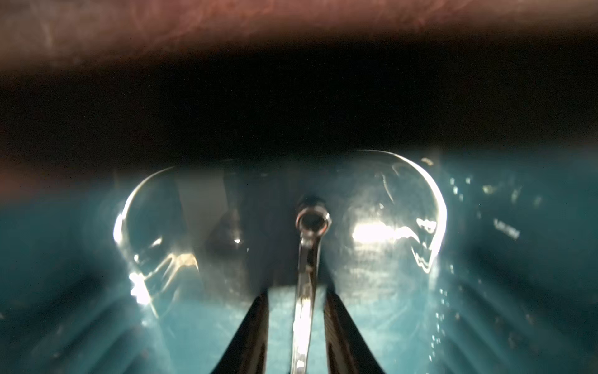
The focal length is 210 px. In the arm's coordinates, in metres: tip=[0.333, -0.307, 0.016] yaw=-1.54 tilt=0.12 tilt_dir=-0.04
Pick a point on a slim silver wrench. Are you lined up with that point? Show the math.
Slim silver wrench: at (307, 269)
Where the gripper would land: (297, 304)
Offset right in the picture ≈ 0.005 m
Offset up in the picture ≈ 0.019 m
Picture right, in the arm's axes = (cos(yaw), sin(yaw)) = (cos(-1.54), sin(-1.54)) = (0.031, -1.000)
Picture up, in the arm's axes = (-sin(yaw), cos(yaw)) = (1.000, 0.031)
Move = offset right × picture right + offset up × picture up = 0.005 × (0.031, -1.000) + 0.019 × (1.000, 0.031) = (0.019, -0.004) m
New position = tip + move = (0.333, -0.307) + (0.019, -0.004) = (0.352, -0.311) m
Distance to move = √(0.019² + (-0.004)²) = 0.019 m
Lined up (within 0.02 m)? 0.019 < 0.02, so yes
